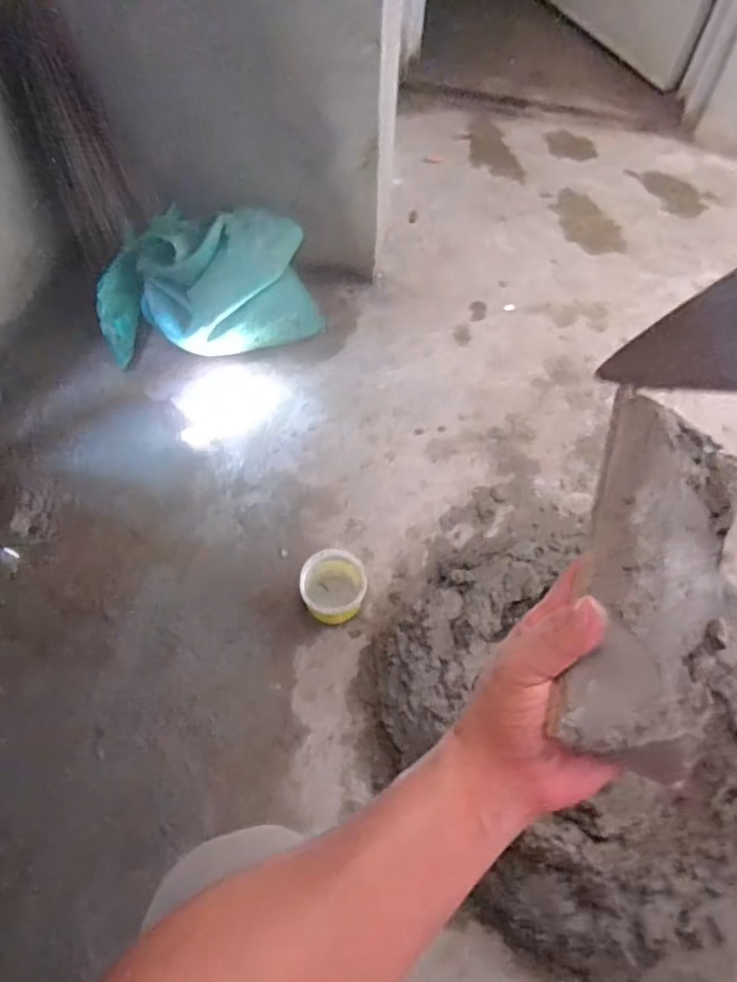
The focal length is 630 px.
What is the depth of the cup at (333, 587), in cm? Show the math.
Edge pixels: (333, 549), (333, 626)
Physical size ≈ 9.5 cm
Apparent size = 626 − 549 = 77 px
Depth = focal length × physical size / apparent size = 630 × 9.5 / 77 = 77.7 cm
